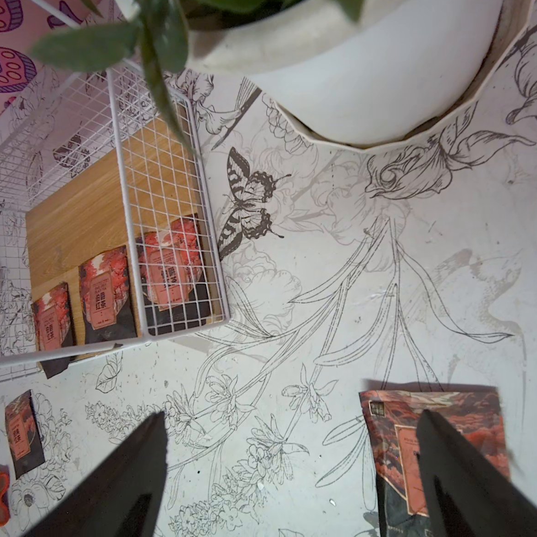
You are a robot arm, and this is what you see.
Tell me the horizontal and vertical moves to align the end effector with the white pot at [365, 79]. right: 2.8 centimeters / up: 9.2 centimeters
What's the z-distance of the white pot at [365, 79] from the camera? about 12.1 centimeters
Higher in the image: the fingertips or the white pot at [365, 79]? the white pot at [365, 79]
